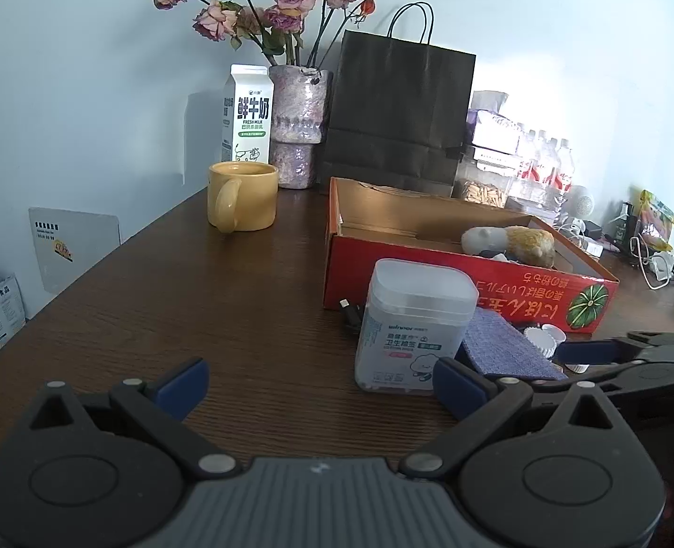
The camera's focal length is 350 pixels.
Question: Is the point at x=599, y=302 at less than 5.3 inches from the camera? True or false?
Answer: false

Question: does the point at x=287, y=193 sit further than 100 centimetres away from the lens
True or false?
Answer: false

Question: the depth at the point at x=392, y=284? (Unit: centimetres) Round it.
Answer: Estimated at 20 centimetres.

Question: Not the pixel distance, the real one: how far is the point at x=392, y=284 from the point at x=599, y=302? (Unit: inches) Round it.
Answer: My estimate is 11 inches.

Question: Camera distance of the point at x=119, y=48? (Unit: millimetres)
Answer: It's about 631 millimetres away.

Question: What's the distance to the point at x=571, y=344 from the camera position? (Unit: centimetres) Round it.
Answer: 23 centimetres or so.

